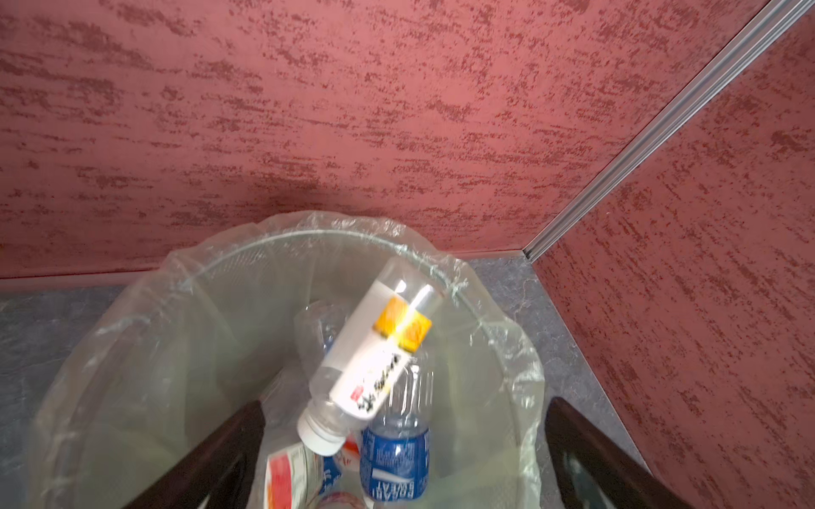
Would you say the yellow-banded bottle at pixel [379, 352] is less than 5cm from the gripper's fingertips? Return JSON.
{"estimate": false}
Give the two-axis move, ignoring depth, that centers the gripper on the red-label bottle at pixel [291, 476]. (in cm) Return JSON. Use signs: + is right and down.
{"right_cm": -7.4, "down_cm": 12.2}
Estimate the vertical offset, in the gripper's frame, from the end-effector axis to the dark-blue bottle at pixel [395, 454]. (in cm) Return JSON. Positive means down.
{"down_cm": 16.8}
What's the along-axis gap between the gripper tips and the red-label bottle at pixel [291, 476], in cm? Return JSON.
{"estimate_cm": 4.7}
